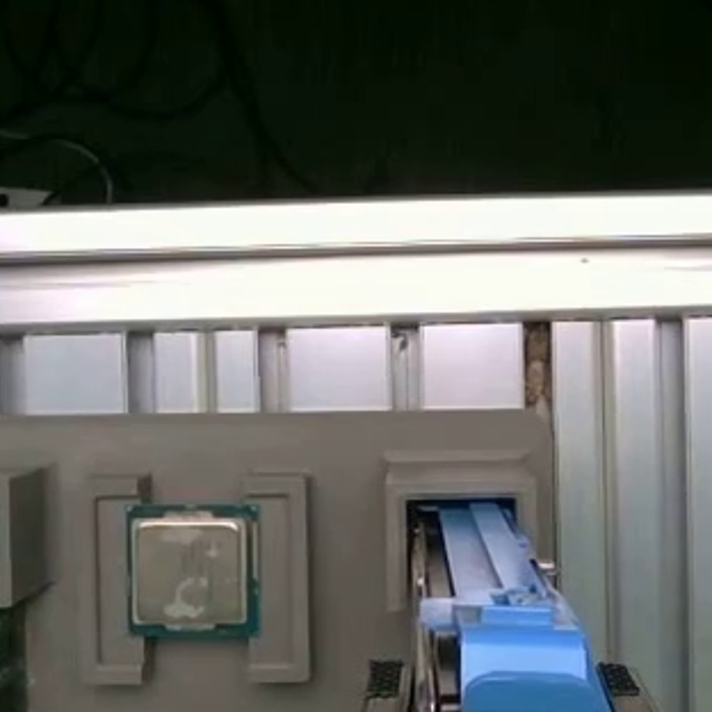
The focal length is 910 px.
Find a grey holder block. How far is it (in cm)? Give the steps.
Location: (279, 653)
Edges: (275, 472), (281, 680)
Size in pixels = √((281 − 275)² + (680 − 472)²) = 208 px
True size ≈ 5.9 cm
Depth = focal length × true size / size in pixels = 910 × 5.9 / 208 = 25.8 cm
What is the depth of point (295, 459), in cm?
26.3
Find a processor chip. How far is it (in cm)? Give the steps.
Location: (195, 580)
Edges: (192, 505), (192, 635)
Size in pixels = 635 − 505 = 130 px
True size ≈ 3.7 cm
Depth = focal length × true size / size in pixels = 910 × 3.7 / 130 = 25.9 cm
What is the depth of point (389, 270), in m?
0.272
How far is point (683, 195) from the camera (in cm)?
27.2
